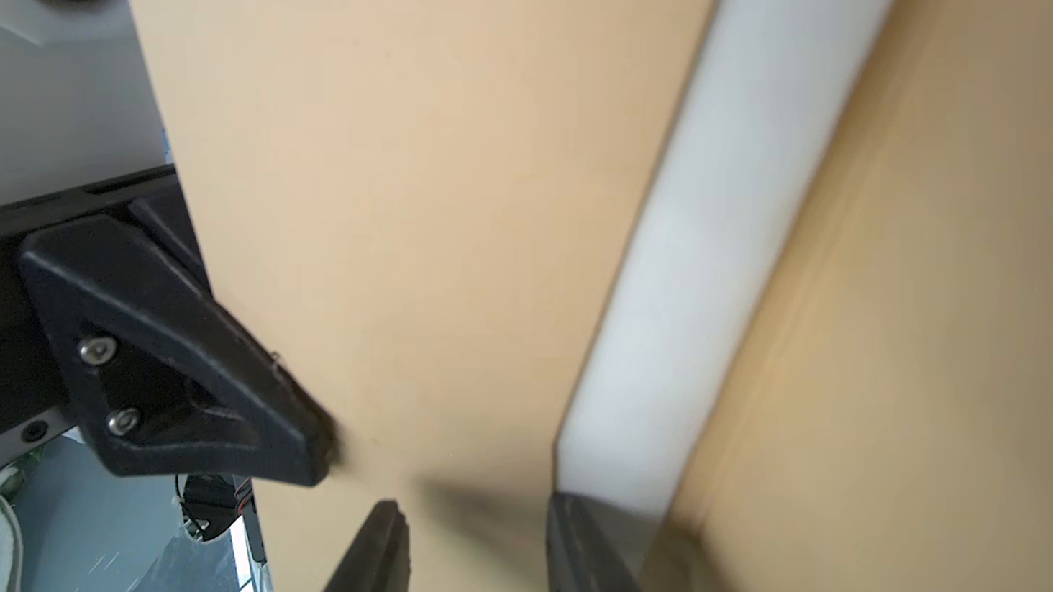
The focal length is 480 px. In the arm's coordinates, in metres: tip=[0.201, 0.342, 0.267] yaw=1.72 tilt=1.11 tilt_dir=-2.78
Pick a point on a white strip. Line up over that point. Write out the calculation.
White strip: at (707, 237)
Where the gripper would land: (469, 531)
Offset right in the picture ≈ 0.050 m
Offset up in the picture ≈ 0.020 m
Picture right, in the arm's axes = (cos(yaw), sin(yaw)) = (cos(1.72), sin(1.72)) = (-0.149, 0.989)
Picture up, in the arm's axes = (-sin(yaw), cos(yaw)) = (-0.989, -0.149)
Move = offset right · picture right + offset up · picture up = 0.050 · (-0.149, 0.989) + 0.020 · (-0.989, -0.149) = (-0.027, 0.046) m
Goal = tip + move = (0.201, 0.342) + (-0.027, 0.046) = (0.174, 0.388) m
Distance to move = √((-0.027)² + 0.046²) = 0.053 m
Lined up before moving (within 0.02 m)? 0.053 ≥ 0.02, so no
